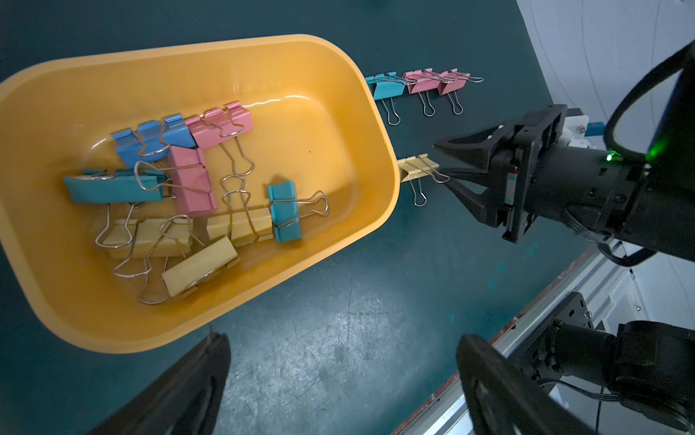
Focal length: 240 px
Direction to move the gripper sideways, away from the clip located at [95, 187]: right.
Since the clip won't move, the yellow tray located at [317, 141] must go to the left in the image to meet it.
Relative to the yellow tray located at [317, 141], the clip in camera depth is closer.
